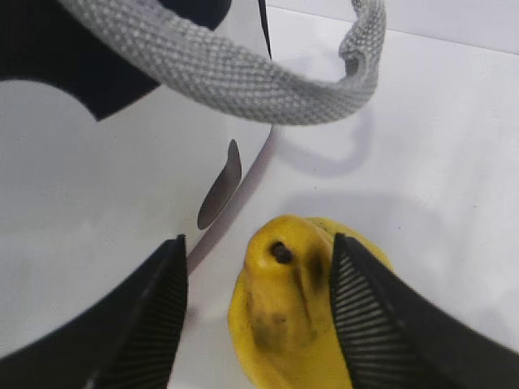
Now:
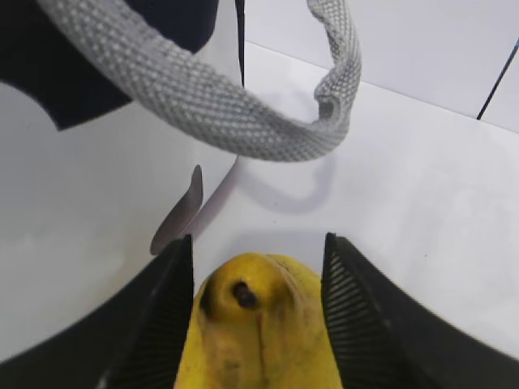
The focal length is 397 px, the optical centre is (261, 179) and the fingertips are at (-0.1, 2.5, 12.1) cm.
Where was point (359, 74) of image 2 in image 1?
[384, 24]
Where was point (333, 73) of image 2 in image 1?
[357, 27]
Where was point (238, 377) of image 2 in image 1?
[286, 330]
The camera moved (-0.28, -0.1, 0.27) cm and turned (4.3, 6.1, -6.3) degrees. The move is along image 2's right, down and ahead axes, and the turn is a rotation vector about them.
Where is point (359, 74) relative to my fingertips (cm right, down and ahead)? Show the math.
In image 1: (384, 24)
Lens distortion: small
Corrected for the turn = (384, 24) rotated by (-4.3, -6.1, 6.3) degrees = (350, 72)
Shift in x = 350 - 359 = -9 px, too small to triangulate
Depth by eye ≈ 13.7 cm
Right of the camera = (x - centre x) · depth / focal length = (359 - 261) · 13.7 / 397 = 3.4 cm
Down from the camera = (y - centre y) · depth / focal length = (74 - 179) · 13.7 / 397 = -3.6 cm
From the fingertips = (right, down, depth) - fingertips = (3.4, -3.6, 13.7) - (-0.1, 2.5, 12.1) = (3.5, -6.1, 1.6) cm
If I closed now, would that point be between the fingertips? no
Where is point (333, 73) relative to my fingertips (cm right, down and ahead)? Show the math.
In image 1: (357, 27)
Lens distortion: small
Corrected for the turn = (357, 27) rotated by (-4.3, -6.1, 6.3) degrees = (325, 72)
Shift in x = 325 - 333 = -8 px, too small to triangulate
Depth by eye ≈ 13.2 cm
Right of the camera = (x - centre x) · depth / focal length = (333 - 261) · 13.2 / 397 = 2.4 cm
Down from the camera = (y - centre y) · depth / focal length = (73 - 179) · 13.2 / 397 = -3.5 cm
From the fingertips = (right, down, depth) - fingertips = (2.4, -3.5, 13.2) - (-0.1, 2.5, 12.1) = (2.5, -6.0, 1.1) cm
If I closed now, would that point be between the fingertips? no
